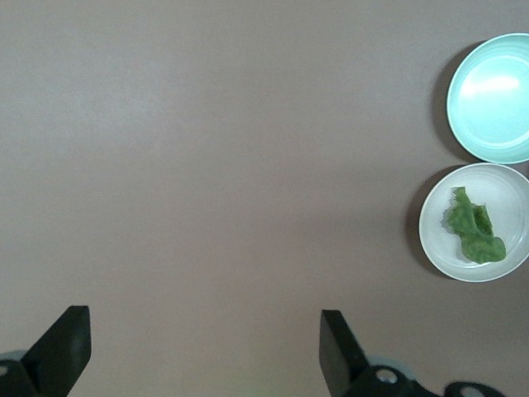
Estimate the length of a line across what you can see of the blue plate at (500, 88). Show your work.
Real span ~ 19.2 cm
Edges: (498, 36), (498, 162)
Span in the image = 162 - 36 = 126 px
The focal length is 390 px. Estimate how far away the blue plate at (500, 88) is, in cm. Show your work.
Depth = focal length * real span / span in the image = 390 * 19.2 / 126 = 59.4 cm
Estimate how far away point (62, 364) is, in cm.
12.7
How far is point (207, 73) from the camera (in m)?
0.621
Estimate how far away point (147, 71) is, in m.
0.622
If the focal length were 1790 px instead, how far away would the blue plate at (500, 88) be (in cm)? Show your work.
Depth = focal length * real span / span in the image = 1790 * 19.2 / 126 = 272.8 cm
